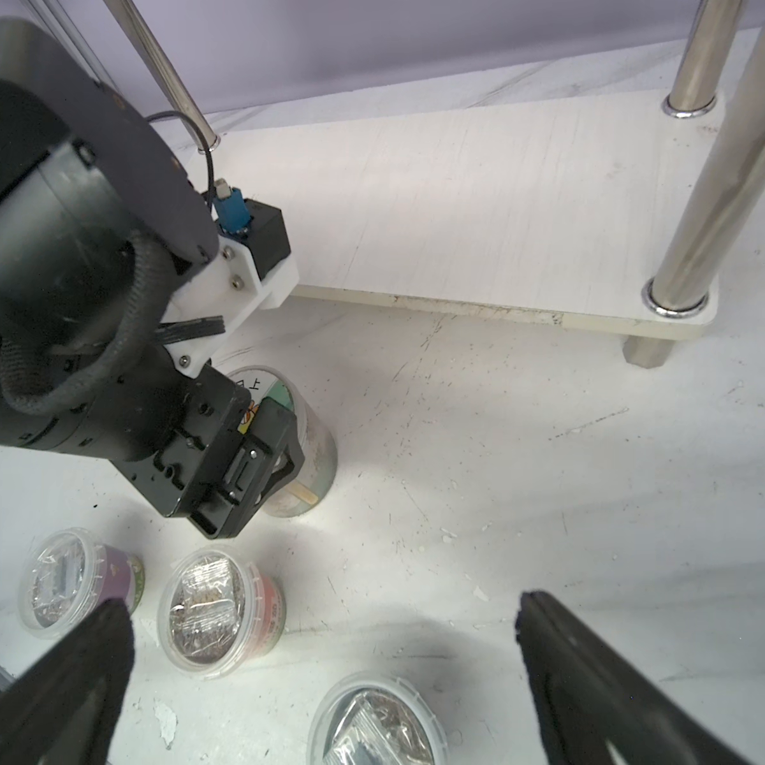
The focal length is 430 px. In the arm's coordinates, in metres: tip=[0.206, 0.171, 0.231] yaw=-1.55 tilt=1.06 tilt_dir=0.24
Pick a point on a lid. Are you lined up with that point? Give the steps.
Lid: at (373, 726)
Where the gripper would land, going straight down: (446, 648)
Error right in the picture ≈ -0.033 m
Error up in the picture ≈ -0.032 m
Picture right, in the arm's axes = (cos(yaw), sin(yaw)) = (cos(-1.55), sin(-1.55)) = (0.021, -1.000)
Picture up, in the arm's axes = (-sin(yaw), cos(yaw)) = (1.000, 0.021)
Move = error right × picture right + error up × picture up = -0.033 × (0.021, -1.000) + (-0.032) × (1.000, 0.021) = (-0.033, 0.032) m
New position = tip + move = (0.206, 0.171) + (-0.033, 0.032) = (0.173, 0.203) m
Length of the move = √((-0.033)² + 0.032²) = 0.046 m
Lined up (within 0.02 m)? 0.046 ≥ 0.02, so no
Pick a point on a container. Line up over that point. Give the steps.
Container: at (75, 572)
Where the gripper would land, going straight down: (446, 648)
Error right in the picture ≈ -0.252 m
Error up in the picture ≈ 0.043 m
Picture right, in the arm's axes = (cos(yaw), sin(yaw)) = (cos(-1.55), sin(-1.55)) = (0.021, -1.000)
Picture up, in the arm's axes = (-sin(yaw), cos(yaw)) = (1.000, 0.021)
Move = error right × picture right + error up × picture up = -0.252 × (0.021, -1.000) + 0.043 × (1.000, 0.021) = (0.038, 0.253) m
New position = tip + move = (0.206, 0.171) + (0.038, 0.253) = (0.244, 0.424) m
Length of the move = √(0.038² + 0.253²) = 0.256 m
Lined up before the move (within 0.02 m)? 0.256 ≥ 0.02, so no
